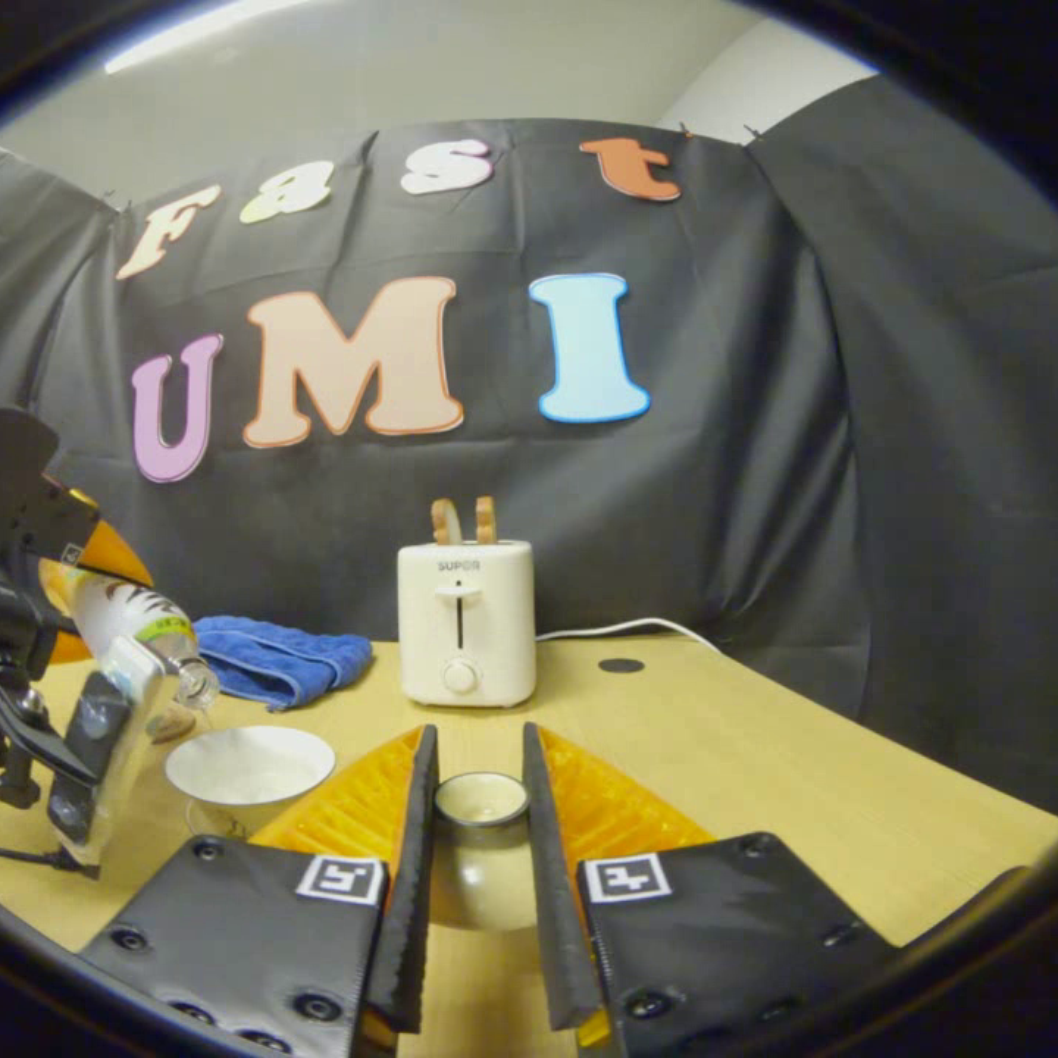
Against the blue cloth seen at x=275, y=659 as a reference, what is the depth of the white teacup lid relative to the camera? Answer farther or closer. closer
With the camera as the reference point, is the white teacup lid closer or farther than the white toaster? closer
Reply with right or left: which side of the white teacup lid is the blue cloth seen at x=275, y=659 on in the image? left
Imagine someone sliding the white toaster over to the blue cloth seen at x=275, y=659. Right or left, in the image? left
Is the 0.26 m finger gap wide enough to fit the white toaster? yes
